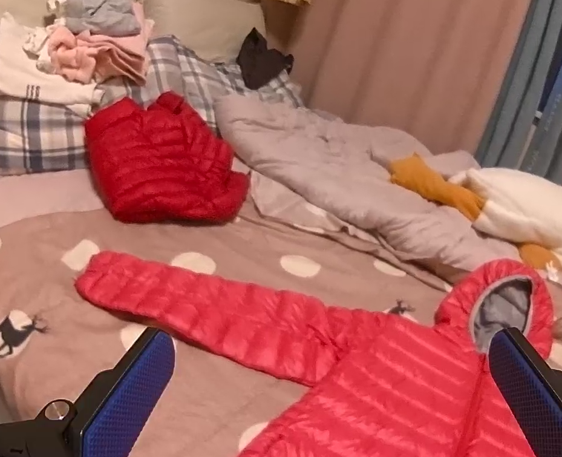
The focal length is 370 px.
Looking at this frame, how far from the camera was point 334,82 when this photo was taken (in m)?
1.506

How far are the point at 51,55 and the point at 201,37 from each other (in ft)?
2.134

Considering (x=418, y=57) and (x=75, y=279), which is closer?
(x=75, y=279)

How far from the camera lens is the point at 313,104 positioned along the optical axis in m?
1.585

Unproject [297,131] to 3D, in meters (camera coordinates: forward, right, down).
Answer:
(1.073, 0.046, -0.285)

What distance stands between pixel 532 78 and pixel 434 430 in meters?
1.274

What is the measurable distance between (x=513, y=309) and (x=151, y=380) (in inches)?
23.92

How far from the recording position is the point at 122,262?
466 mm

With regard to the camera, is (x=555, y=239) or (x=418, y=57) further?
(x=418, y=57)

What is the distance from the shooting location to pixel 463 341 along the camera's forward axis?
0.474 metres

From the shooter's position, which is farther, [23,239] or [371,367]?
[23,239]

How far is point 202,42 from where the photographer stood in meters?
1.150

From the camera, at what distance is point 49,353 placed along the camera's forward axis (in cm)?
32.9

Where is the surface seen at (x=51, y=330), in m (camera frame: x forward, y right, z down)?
(0.354, -0.263, 0.112)

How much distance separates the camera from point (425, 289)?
61.9 centimetres

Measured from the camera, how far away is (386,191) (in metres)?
0.861

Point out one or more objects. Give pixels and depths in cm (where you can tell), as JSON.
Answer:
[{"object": "folded darker red puffer jacket", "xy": [161, 162], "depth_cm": 63.4}, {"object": "plaid pillows", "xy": [16, 129]}]

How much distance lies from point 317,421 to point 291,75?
1547mm
